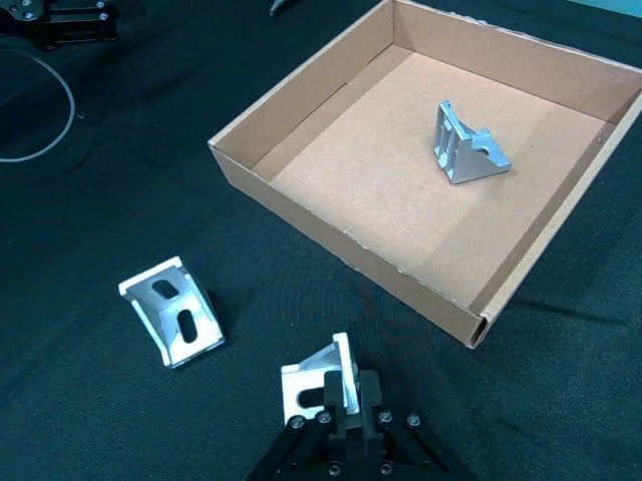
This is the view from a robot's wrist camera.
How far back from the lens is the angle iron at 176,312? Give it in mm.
231 millimetres
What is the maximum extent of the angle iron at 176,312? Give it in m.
0.054 metres
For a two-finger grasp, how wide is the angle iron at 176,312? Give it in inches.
1.4 inches
